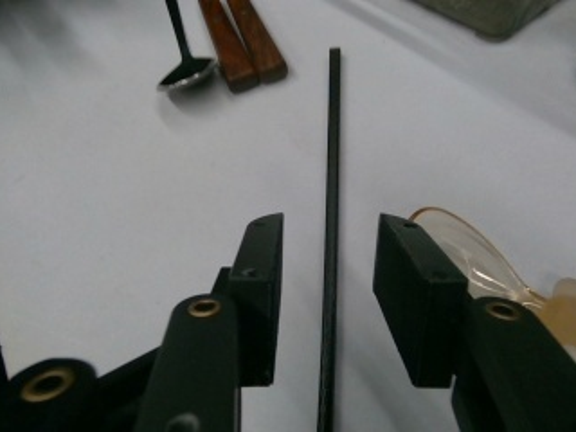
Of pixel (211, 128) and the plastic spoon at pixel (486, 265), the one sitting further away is pixel (211, 128).
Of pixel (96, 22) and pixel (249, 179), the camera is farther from pixel (96, 22).
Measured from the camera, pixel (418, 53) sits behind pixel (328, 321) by 68mm.
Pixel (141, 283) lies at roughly 157mm from the camera.
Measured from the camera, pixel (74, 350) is 147mm away.
